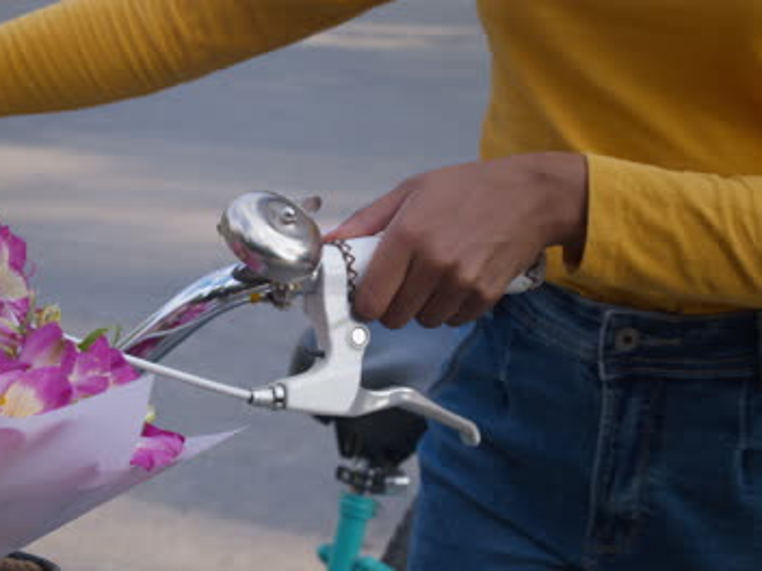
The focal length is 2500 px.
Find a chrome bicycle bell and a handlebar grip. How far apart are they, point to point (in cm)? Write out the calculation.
Chrome bicycle bell: pixel (273, 236), depth ~ 135.9 cm
Handlebar grip: pixel (371, 243), depth ~ 143.4 cm
Gap across the image ~ 5.7 cm
Depth gap = 143.4 - 135.9 = 7.5 cm
Distance = sqrt(gap across the image**2 + depth gap**2) = sqrt(5.7**2 + 7.5**2) = 9.4 cm
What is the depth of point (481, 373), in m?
1.840
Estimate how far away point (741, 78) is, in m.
1.607
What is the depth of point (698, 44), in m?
1.604
